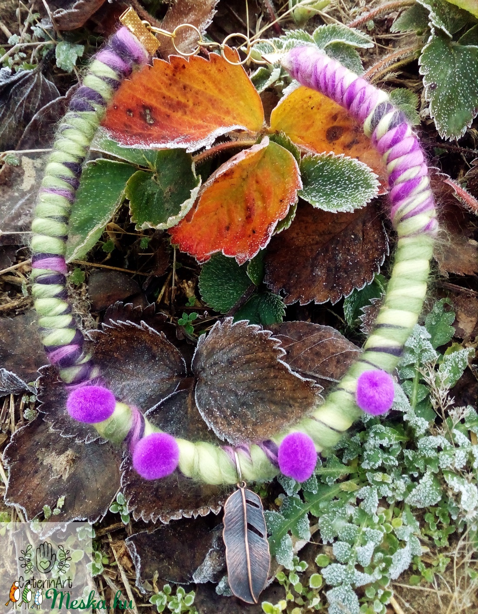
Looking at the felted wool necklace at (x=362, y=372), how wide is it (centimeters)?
Around 14.7 cm across.
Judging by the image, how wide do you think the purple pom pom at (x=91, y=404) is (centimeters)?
Around 1.8 cm, I'd say.
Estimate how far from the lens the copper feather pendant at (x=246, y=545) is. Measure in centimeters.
The camera is 23.8 cm from the copper feather pendant at (x=246, y=545).
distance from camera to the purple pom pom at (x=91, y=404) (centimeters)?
About 23.8 cm from the camera.
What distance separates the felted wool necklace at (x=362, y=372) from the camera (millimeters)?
The felted wool necklace at (x=362, y=372) sits about 241 mm away.
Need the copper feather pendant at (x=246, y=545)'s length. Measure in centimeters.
I'd guess 4.4 cm.
